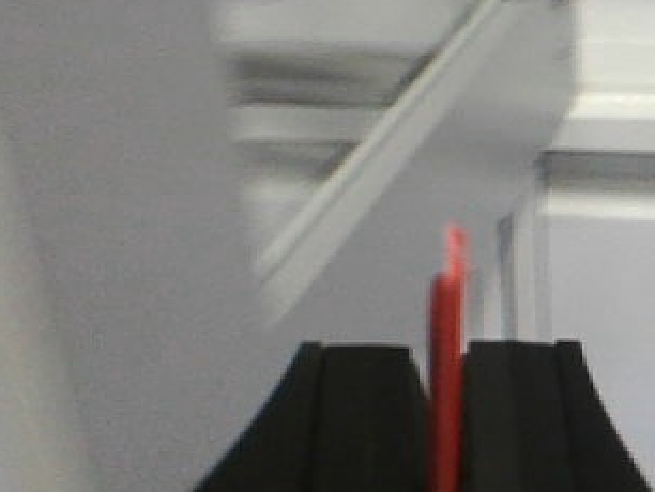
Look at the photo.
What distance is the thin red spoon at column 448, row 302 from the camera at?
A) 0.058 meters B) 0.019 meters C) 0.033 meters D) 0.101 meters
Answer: D
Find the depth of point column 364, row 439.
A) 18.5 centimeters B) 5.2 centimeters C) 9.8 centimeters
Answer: C
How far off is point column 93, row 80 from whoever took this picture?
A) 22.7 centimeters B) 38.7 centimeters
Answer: A
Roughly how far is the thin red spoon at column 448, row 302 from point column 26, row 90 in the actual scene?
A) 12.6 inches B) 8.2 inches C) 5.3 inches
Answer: C
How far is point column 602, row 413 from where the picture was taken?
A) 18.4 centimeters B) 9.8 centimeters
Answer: B
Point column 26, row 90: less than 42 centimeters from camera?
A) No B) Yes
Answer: B
